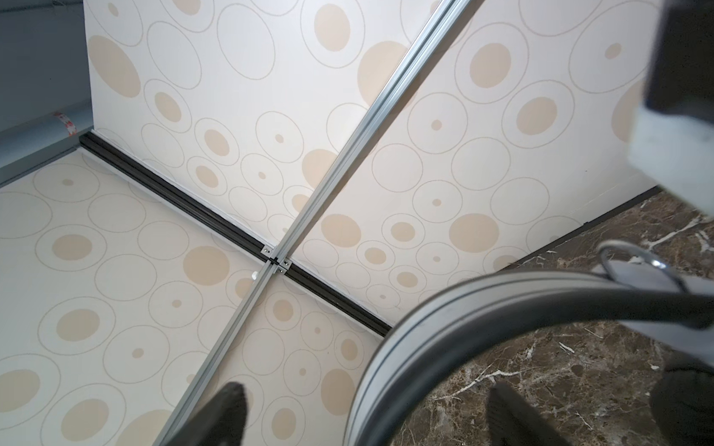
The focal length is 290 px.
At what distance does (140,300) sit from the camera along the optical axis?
0.621 meters

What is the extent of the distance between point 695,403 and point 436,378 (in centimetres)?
11.3

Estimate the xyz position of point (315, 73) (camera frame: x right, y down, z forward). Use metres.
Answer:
(-0.071, -0.241, 0.507)

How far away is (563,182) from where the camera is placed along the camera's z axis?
0.509m

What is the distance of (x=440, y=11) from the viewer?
1.261 ft

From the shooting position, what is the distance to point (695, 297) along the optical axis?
0.232 ft

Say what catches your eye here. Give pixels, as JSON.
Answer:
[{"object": "ribbed grey headband", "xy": [407, 328]}]

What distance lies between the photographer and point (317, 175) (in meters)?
0.637

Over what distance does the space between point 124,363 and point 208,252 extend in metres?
0.277

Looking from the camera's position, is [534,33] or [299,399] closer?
[534,33]

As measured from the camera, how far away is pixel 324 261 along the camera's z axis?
0.815m

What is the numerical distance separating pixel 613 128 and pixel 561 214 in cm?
16.0

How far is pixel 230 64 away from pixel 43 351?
57.2 centimetres

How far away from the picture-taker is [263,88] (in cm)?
54.8

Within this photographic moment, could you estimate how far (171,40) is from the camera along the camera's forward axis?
21.14 inches

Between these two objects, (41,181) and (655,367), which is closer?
(655,367)

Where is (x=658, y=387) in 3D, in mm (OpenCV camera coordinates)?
(132, 67, 117)

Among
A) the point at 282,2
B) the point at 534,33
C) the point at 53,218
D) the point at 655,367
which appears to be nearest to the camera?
the point at 655,367
